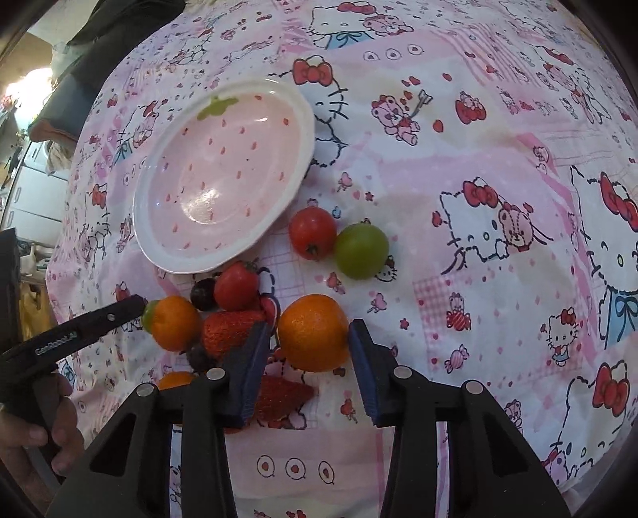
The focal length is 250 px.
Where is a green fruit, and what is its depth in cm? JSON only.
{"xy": [361, 250], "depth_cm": 13.1}
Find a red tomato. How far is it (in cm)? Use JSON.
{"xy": [312, 233], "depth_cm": 14.0}
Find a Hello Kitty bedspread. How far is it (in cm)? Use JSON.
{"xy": [458, 167], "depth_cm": 13.0}
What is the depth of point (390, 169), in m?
0.147
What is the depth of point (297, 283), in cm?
16.1
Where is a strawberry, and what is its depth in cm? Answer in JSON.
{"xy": [227, 330], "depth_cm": 14.5}
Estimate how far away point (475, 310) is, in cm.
11.3
